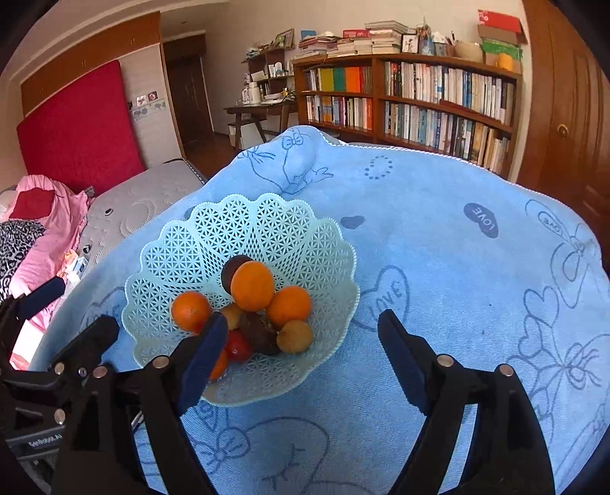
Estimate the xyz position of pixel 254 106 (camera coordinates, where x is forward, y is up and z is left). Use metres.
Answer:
(1.867, 1.359, 0.455)

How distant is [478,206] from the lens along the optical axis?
0.302 meters

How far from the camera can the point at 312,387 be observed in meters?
0.162

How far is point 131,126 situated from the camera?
7.544ft

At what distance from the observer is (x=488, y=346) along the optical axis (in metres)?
0.157

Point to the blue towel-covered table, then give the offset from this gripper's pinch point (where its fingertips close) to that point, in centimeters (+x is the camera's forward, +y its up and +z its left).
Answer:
[458,267], offset (9.9, 1.8, -17.8)

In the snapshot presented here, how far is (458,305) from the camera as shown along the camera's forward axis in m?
0.196

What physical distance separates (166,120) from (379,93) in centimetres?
301.5

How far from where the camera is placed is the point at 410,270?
236 millimetres

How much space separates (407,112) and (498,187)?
1005 mm

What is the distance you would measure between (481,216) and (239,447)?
416 millimetres

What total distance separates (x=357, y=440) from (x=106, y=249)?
4.416ft

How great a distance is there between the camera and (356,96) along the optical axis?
1.250m

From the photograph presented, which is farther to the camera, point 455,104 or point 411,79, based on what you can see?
point 411,79

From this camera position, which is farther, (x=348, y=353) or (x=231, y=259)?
(x=231, y=259)

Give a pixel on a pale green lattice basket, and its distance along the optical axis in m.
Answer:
[267,221], 0.262 m

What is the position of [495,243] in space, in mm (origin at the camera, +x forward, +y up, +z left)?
(243, 10, -267)

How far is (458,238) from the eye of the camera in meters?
0.260

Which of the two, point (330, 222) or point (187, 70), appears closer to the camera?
point (330, 222)
